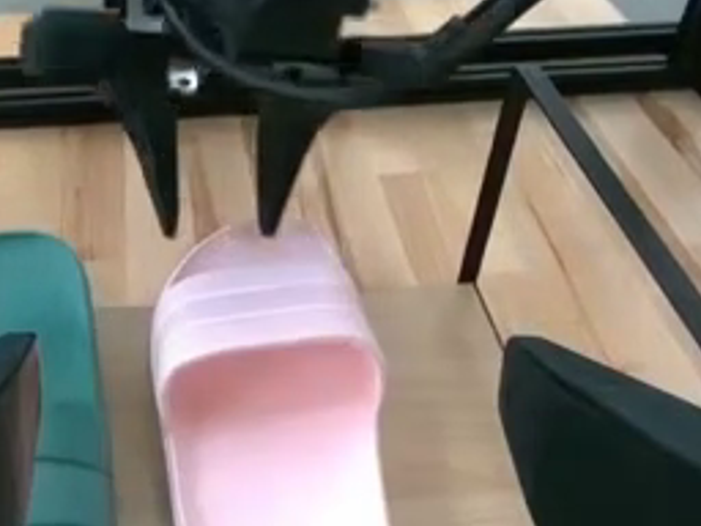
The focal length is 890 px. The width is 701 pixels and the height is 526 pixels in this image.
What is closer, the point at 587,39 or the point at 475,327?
the point at 475,327

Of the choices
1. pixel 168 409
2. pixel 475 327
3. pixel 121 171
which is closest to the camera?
pixel 168 409

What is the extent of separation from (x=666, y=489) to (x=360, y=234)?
50.3 centimetres

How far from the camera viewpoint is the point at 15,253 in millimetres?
421

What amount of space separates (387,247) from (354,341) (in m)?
0.199

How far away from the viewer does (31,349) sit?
0.097 metres

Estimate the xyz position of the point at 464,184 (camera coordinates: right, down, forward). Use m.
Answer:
(0.074, -0.054, 0.630)

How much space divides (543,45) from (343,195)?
24.5 centimetres

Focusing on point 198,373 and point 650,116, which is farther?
point 650,116

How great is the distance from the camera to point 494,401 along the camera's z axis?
44.0cm

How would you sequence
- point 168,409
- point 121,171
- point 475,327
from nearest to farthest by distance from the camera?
point 168,409
point 475,327
point 121,171

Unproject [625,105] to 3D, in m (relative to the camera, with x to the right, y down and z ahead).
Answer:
(0.208, -0.123, 0.725)

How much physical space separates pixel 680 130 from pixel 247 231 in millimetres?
402

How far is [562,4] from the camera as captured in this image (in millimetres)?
825

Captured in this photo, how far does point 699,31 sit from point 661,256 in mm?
469

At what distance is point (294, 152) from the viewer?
42.6 cm

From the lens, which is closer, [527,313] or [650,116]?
[527,313]

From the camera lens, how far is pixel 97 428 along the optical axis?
13.67 inches

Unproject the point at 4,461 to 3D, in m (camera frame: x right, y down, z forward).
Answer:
(-0.035, 0.020, 0.086)

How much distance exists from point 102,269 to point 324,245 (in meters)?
0.168

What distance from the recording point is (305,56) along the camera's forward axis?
1.198 feet

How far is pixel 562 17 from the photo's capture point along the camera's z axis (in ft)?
2.632

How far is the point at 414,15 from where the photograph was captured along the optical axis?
78.7cm
